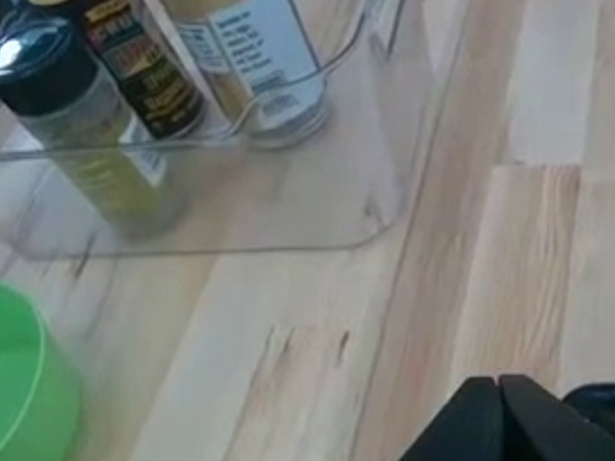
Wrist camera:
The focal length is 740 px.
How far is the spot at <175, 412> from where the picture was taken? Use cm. 33.1
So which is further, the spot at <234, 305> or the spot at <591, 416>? spot at <234, 305>
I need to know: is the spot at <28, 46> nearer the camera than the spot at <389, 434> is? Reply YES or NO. NO
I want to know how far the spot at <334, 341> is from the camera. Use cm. 32.5
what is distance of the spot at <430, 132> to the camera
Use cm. 38.8
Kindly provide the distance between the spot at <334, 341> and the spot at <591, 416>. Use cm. 11.7
